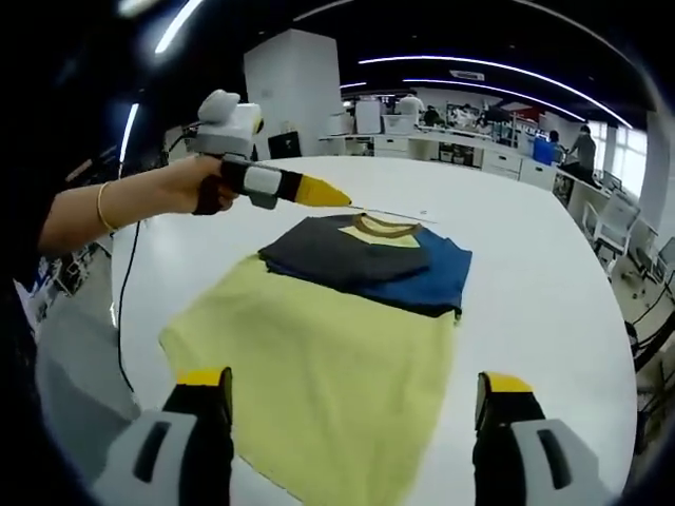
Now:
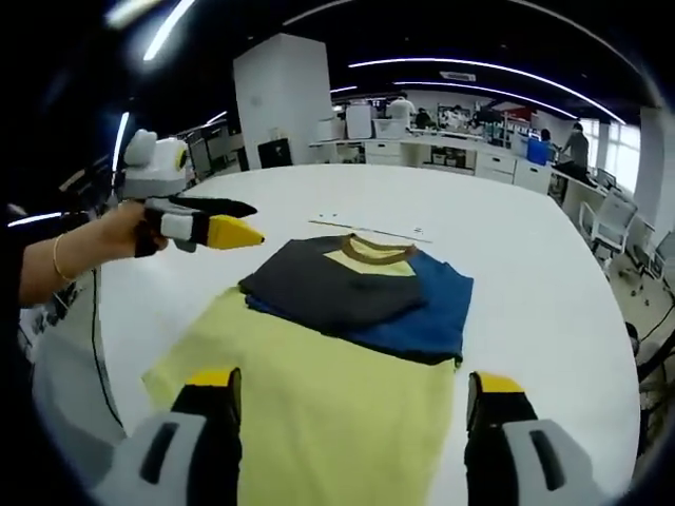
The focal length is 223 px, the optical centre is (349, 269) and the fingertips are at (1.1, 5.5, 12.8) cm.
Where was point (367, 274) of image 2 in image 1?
[376, 244]
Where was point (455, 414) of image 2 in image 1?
[455, 362]
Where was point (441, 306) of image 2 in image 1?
[443, 271]
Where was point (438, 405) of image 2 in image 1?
[440, 351]
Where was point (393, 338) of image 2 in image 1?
[401, 294]
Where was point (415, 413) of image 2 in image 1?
[419, 356]
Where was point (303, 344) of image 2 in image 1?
[320, 298]
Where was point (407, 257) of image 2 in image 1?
[413, 233]
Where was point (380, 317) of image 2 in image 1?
[388, 278]
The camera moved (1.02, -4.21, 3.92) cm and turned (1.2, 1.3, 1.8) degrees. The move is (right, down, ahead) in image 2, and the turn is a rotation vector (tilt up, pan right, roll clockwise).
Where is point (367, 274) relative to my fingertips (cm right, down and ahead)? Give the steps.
Match in image 1: (376, 244)
Lens distortion: small
Without the rotation = (376, 244) rotated by (-1.2, -1.3, -1.8) degrees = (370, 248)
Disparity in y = 248 - 274 = -26 px
Pixels from centre = 248 - 269 = -21 px
Depth = (focal length * move down - pixels from centre * move ahead) / disparity = (223 * (-4.21) - (-21) * 3.92) / (-26) = (-938.83 - (-82.32)) / (-26) = -856.51 / (-26) = 32.9 cm
Right of the camera = (x - centre x) * depth / focal length = (367 - 349) * 32.9 / 223 = 2.7 cm
Down from the camera = (y - centre y) * depth / focal length = (274 - 269) * 32.9 / 223 = 0.7 cm
From the fingertips = (right, down, depth) - fingertips = (2.7, 0.7, 32.9) - (1.1, 5.5, 12.8) = (1.6, -4.8, 20.1) cm
Between the fingers? no
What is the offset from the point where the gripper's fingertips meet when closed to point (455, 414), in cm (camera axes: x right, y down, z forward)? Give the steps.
Match in image 1: (455, 362)
Lens distortion: too large to triangulate
Estimated depth ≈ 15.9 cm
Right of the camera ≈ 9.9 cm
Down from the camera ≈ 13.6 cm
From the fingertips = (right, down, depth) - fingertips = (9.9, 13.6, 15.9) - (1.1, 5.5, 12.8) = (8.8, 8.1, 3.1) cm
Between the fingers? no
